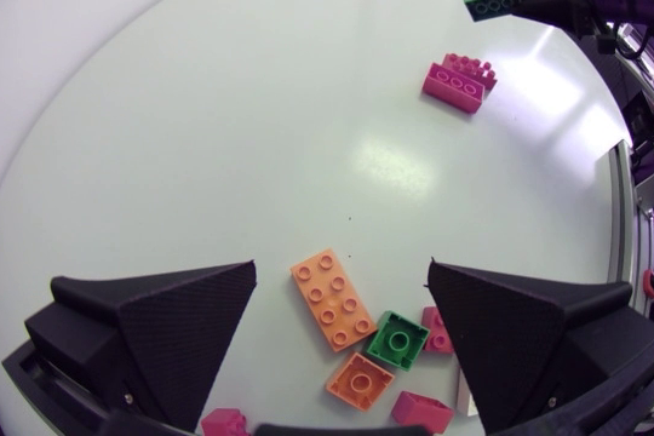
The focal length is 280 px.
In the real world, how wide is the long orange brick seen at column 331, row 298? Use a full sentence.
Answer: For the long orange brick seen at column 331, row 298, the width is 3.1 centimeters.
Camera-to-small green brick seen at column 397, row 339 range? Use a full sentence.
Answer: The distance between the lens and the small green brick seen at column 397, row 339 is 15.9 centimeters.
